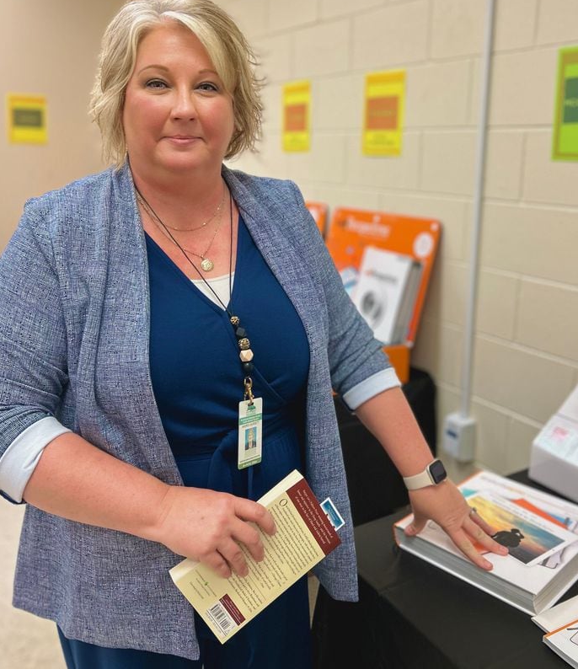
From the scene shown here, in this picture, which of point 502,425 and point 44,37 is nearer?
point 502,425

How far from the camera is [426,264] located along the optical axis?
218 cm

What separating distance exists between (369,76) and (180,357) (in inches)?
69.4

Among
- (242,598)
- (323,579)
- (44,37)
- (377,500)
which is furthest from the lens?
(44,37)

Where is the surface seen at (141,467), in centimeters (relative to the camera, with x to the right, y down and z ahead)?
(-20, 18, 91)

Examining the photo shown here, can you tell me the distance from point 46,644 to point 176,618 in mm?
1195

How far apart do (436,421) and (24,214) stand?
1.68 metres

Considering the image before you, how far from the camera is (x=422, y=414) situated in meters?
2.20

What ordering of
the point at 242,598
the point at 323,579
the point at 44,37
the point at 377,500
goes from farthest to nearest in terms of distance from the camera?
the point at 44,37
the point at 377,500
the point at 323,579
the point at 242,598

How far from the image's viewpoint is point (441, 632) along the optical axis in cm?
99

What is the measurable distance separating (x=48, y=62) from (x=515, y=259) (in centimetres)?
314

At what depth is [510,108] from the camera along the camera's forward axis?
1.84 m

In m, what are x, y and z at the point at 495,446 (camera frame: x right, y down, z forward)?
(0.64, 0.35, 2.08)

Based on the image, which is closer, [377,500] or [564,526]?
[564,526]

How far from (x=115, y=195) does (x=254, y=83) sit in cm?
29

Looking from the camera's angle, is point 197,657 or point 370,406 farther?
point 370,406

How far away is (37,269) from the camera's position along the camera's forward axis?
0.86 m

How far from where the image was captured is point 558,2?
1674mm

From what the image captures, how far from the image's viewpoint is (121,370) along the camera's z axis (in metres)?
0.86

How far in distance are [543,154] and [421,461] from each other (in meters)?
1.06

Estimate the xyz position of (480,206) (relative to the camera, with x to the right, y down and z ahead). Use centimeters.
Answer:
(57, -38, 198)

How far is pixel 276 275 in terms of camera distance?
3.35ft

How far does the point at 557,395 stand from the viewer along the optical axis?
6.11 ft
